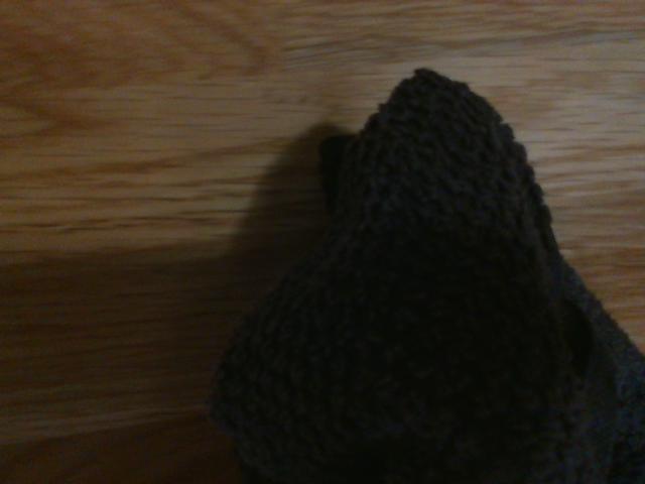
The camera depth at the spot at (144, 410) is 13 centimetres.
The distance between the lens and the spot at (2, 158) is 13 centimetres.
The spot at (116, 442) appears at a camera distance of 13 centimetres.
Along the camera's viewing axis, the spot at (116, 424) is 13 centimetres out.
The spot at (426, 37) lies at roughly 14 centimetres from the camera.
The depth of the spot at (123, 397) is 13 centimetres.
